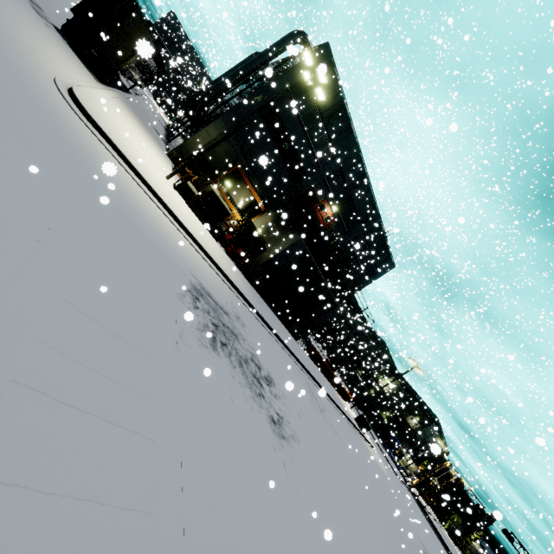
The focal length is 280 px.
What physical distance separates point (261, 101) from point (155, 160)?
10961mm

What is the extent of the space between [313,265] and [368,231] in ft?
44.0

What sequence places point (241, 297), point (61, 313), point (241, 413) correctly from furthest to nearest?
point (241, 297)
point (241, 413)
point (61, 313)

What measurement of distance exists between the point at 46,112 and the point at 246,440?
9.31 metres

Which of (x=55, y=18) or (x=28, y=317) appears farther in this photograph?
(x=55, y=18)

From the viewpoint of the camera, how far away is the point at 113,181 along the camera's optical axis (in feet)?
27.3

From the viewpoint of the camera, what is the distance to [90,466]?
2.79 m

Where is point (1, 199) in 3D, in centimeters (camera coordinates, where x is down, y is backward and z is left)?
(-108, -385, 383)

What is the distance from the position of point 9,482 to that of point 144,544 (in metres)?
1.48

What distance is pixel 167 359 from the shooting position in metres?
5.19

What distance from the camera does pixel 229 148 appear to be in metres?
22.7

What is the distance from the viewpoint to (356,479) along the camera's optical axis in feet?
46.1

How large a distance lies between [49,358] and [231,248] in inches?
609

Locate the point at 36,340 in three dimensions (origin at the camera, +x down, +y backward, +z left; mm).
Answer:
(707, -3076, 2668)

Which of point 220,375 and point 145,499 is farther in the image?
point 220,375

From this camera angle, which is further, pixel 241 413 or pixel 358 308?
pixel 358 308

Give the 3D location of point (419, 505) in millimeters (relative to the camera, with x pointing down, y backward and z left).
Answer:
(37169, -44969, -23117)

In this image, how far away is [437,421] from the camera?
230 ft

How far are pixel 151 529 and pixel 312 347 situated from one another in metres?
24.0

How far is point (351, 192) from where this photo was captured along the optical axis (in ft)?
93.0

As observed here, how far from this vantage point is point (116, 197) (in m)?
7.74

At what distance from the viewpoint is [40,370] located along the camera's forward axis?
2.92m

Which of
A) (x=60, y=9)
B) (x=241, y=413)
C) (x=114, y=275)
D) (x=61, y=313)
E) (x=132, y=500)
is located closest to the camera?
(x=132, y=500)
